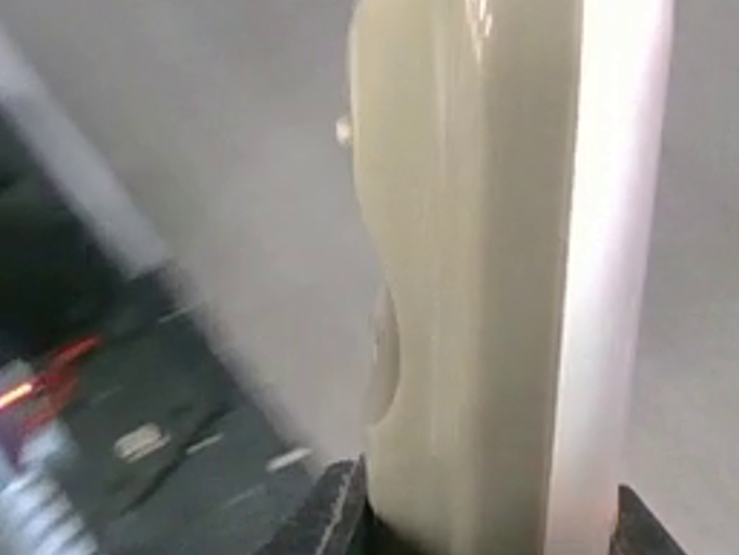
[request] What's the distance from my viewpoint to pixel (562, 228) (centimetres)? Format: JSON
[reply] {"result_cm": 9.3}
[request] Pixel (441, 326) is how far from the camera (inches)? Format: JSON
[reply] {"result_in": 4.0}
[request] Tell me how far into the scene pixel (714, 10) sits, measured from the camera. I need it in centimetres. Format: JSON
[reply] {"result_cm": 39.8}
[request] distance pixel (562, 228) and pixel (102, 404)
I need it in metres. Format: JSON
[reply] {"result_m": 0.435}
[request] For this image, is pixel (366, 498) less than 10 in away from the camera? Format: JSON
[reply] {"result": true}
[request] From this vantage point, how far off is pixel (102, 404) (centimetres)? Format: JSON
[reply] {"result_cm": 50.8}
